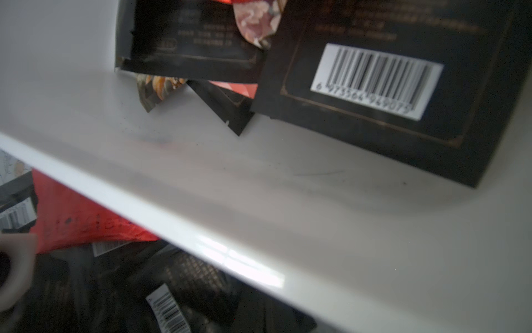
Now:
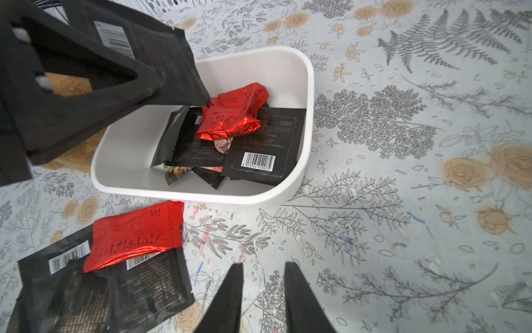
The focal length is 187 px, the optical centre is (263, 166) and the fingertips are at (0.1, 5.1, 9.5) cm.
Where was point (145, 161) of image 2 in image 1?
[105, 54]
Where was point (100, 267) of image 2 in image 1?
[49, 251]
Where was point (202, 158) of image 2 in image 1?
[205, 56]
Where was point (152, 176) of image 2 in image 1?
[121, 89]
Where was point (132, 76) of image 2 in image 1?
out of view
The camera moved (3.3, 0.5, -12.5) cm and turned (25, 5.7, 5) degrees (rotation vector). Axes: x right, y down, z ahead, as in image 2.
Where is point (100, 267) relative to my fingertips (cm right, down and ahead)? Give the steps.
Match in image 1: (49, 251)
Lens distortion: small
Corrected for the turn = (49, 251) rotated by (-25, -5.7, -5) degrees = (-112, 458)
Shift in x = -112 - 100 = -212 px
Pixels from centre = -112 - 263 = -375 px
Depth = (focal length · move right - pixels from centre · move ahead) / shift = (187 · 3.3 - (-375) · (-12.5)) / (-212) = (617.1 - 4687.5) / (-212) = -4070.4 / (-212) = 19.2 cm
Right of the camera ≈ -16.9 cm
Down from the camera ≈ 9.7 cm
Offset = (right, down, depth) - fingertips = (-16.9, 9.7, 19.2) - (0.1, 5.1, 9.5) = (-17.0, 4.6, 9.7) cm
Between the fingers? no
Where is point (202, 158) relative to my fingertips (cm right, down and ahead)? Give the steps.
Match in image 1: (205, 56)
Lens distortion: small
Corrected for the turn = (205, 56) rotated by (-25, -5.7, -5) degrees = (188, 152)
Shift in x = 188 - 202 = -14 px
Pixels from centre = 188 - 263 = -75 px
Depth = (focal length · move right - pixels from centre · move ahead) / shift = (187 · 3.3 - (-75) · (-12.5)) / (-14) = (617.1 - 937.5) / (-14) = -320.4 / (-14) = 22.9 cm
Right of the camera = (x - centre x) · depth / focal length = (202 - 263) · 22.9 / 187 = -7.5 cm
Down from the camera = (y - centre y) · depth / focal length = (158 - 166) · 22.9 / 187 = -1.0 cm
Offset = (right, down, depth) - fingertips = (-7.5, -1.0, 22.9) - (0.1, 5.1, 9.5) = (-7.6, -6.1, 13.4) cm
Between the fingers? no
